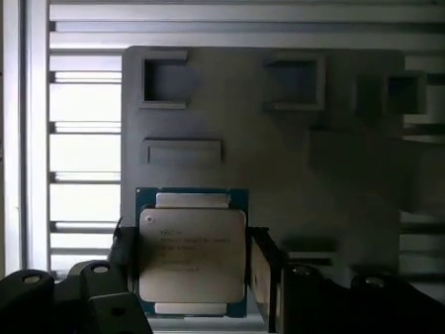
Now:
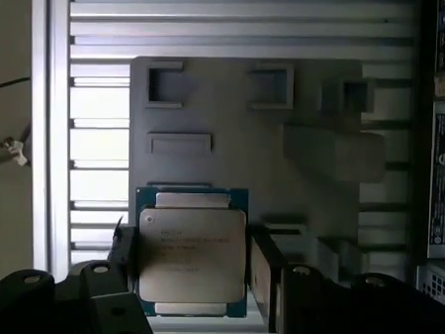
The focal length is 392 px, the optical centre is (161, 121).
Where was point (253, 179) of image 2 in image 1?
[272, 196]
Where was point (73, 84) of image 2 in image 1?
[54, 80]
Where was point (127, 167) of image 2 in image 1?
[118, 180]
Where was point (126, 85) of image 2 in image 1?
[117, 81]
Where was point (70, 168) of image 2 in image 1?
[50, 182]
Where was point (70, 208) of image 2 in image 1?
[50, 229]
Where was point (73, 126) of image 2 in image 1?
[54, 130]
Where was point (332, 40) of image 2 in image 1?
[368, 26]
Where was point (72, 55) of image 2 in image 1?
[52, 45]
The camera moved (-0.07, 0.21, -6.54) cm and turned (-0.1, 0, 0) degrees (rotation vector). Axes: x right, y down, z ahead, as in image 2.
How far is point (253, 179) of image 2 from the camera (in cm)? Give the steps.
In image 1: (272, 196)
Lens distortion: small
Corrected for the turn = (272, 196) rotated by (0.1, 0, 0) degrees = (272, 195)
Disparity in x = 272 - 253 = 19 px
Pixels from centre = 272 - 161 = 111 px
Depth = (focal length * move right - pixels from centre * move ahead) / disparity = (392 * (-0.07) - 111 * (-6.54)) / 19 = (-27.44 - (-725.94)) / 19 = 698.5 / 19 = 36.8 cm
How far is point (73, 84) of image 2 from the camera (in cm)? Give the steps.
In image 1: (54, 80)
Lens distortion: small
Corrected for the turn = (54, 80) rotated by (0.1, 0, 0) degrees = (54, 79)
Disparity in x = 54 - 73 = -19 px
Pixels from centre = 54 - 161 = -107 px
Depth = (focal length * move right - pixels from centre * move ahead) / disparity = (392 * (-0.07) - (-107) * (-6.54)) / (-19) = (-27.44 - 699.78) / (-19) = -727.22 / (-19) = 38.3 cm
